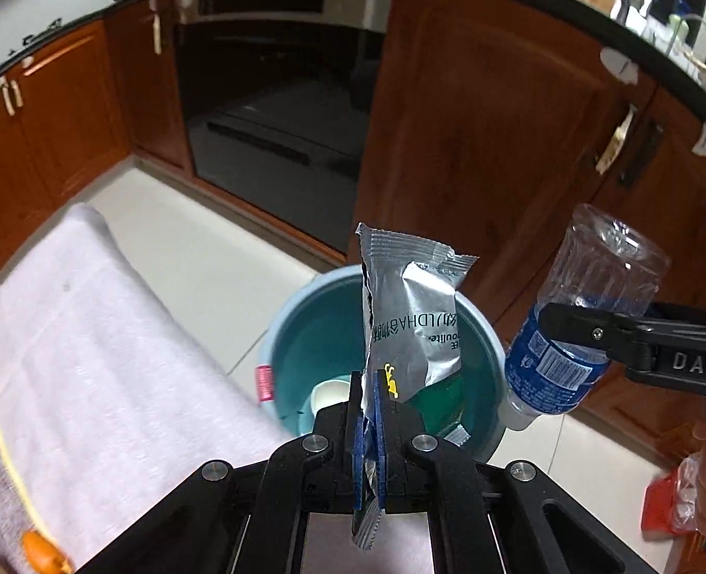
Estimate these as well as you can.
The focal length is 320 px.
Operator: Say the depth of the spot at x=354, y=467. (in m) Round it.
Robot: 0.07 m
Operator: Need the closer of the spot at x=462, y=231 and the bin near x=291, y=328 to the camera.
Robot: The bin near x=291, y=328
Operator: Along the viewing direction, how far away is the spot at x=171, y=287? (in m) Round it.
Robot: 0.80 m
